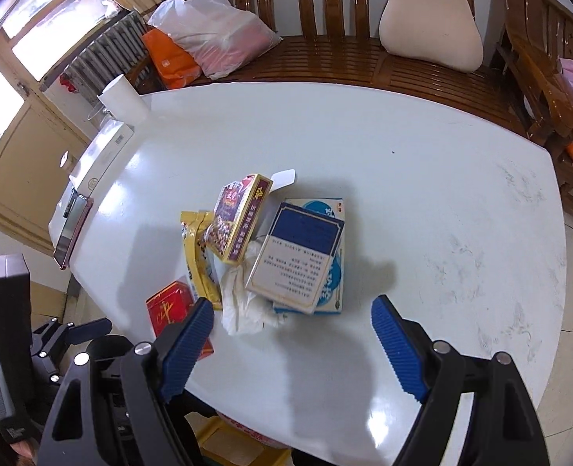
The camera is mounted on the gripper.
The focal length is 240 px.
(1) Seen from the camera, which is farther off, pixel column 349, row 57 or pixel column 320, row 220?
Solution: pixel column 349, row 57
(2) Is pixel column 260, row 279 more than 10 cm from where the picture was taken?
Solution: yep
(3) Tell me the distance from the camera to pixel column 441, row 321. Report lengths in centimeters. Digits only.
Solution: 18.3
(4) Find the distance between pixel column 423, row 64 and the camera. Report lengths in centimeters. Digits only.
Solution: 62.8
(5) Would you say pixel column 160, row 314 is behind pixel column 225, row 423, depth-wise, from the camera's view?
Solution: nope
(6) Estimate the true distance between pixel column 160, row 314 and pixel column 423, row 64. Report lengths in centimeters. Digits only.
Solution: 104.7
